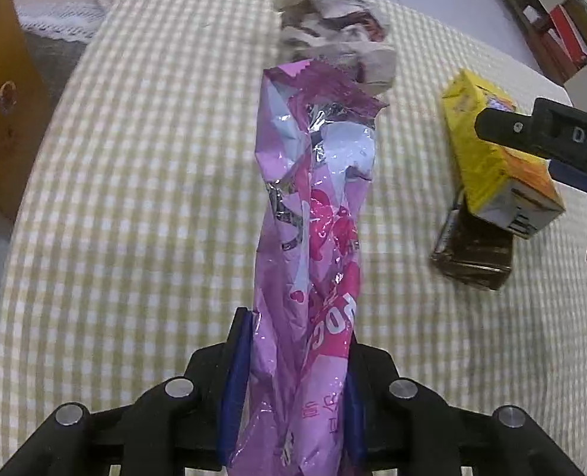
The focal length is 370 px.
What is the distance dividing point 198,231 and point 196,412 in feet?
0.399

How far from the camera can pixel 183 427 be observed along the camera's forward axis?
0.067 metres

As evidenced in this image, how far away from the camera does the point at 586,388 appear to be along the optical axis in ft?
0.737

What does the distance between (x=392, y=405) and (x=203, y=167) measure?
16.0 centimetres

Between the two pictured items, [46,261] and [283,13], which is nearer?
[46,261]

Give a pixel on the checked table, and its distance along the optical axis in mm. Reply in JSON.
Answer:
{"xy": [149, 187], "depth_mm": 182}

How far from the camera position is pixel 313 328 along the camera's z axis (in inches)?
3.79

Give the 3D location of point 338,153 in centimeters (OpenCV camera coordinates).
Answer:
(1.5, -2.9, 12.1)

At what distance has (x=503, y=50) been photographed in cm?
121.4

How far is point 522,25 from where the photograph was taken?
1339mm

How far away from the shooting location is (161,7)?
0.748 ft

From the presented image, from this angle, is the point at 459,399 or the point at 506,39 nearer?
the point at 459,399

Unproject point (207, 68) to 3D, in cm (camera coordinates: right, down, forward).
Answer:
(-5.7, -11.2, 21.8)

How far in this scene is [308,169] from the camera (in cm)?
11.3

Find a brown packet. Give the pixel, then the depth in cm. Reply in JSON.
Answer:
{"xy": [472, 256], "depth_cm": 20.4}

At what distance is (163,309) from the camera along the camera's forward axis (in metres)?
0.166

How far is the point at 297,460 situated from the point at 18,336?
0.151m

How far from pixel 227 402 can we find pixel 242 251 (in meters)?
0.116

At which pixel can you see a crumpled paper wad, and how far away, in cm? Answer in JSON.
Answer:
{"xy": [339, 33], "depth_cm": 19.8}

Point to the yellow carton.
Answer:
(498, 152)

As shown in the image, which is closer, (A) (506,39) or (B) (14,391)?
(B) (14,391)

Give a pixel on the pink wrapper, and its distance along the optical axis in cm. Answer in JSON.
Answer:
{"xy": [312, 259], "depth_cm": 10.5}
